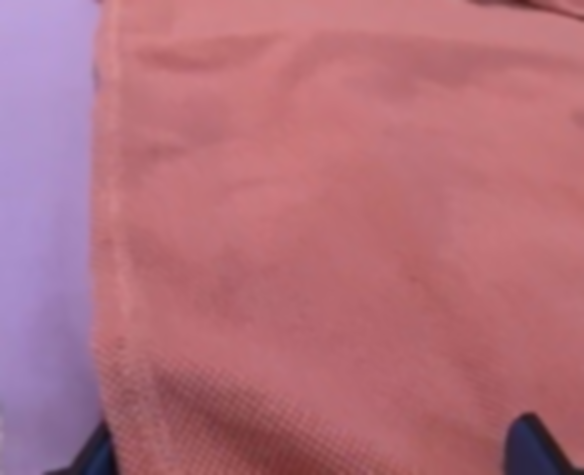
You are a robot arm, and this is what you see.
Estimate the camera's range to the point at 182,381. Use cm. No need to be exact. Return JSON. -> {"result_cm": 10}
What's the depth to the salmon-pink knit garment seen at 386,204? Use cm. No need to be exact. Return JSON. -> {"result_cm": 16}
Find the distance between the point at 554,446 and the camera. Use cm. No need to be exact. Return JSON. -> {"result_cm": 9}
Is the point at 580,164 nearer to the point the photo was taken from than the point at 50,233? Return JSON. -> {"result": false}
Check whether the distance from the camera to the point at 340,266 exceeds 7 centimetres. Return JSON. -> {"result": true}
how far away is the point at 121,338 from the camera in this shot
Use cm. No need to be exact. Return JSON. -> {"result_cm": 11}
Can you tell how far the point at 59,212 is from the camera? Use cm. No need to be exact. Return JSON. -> {"result_cm": 15}
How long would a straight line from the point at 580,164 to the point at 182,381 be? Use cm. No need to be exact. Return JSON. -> {"result_cm": 17}
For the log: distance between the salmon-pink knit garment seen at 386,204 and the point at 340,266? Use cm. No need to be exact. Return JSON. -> {"result_cm": 3}
